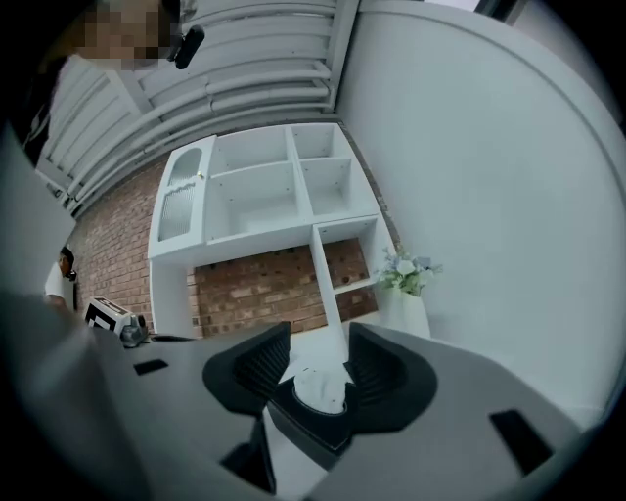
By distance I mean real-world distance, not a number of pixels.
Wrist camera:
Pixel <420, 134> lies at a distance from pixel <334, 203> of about 587mm.
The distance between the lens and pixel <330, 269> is 793mm.
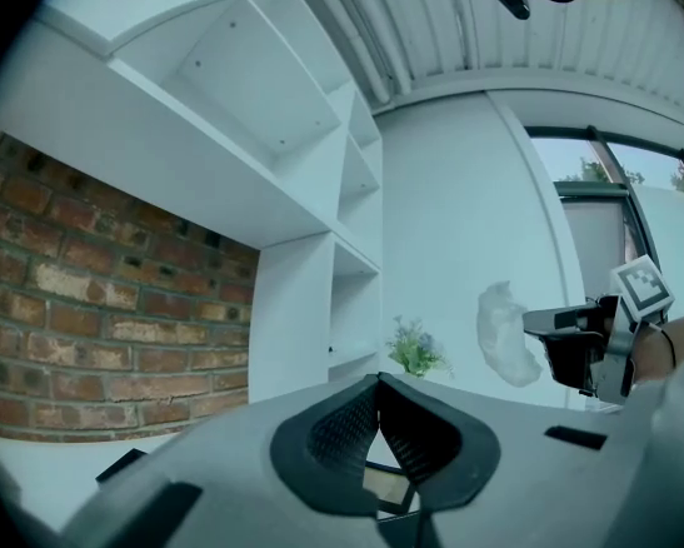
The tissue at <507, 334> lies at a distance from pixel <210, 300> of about 570mm.
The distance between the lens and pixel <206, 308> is 413mm.
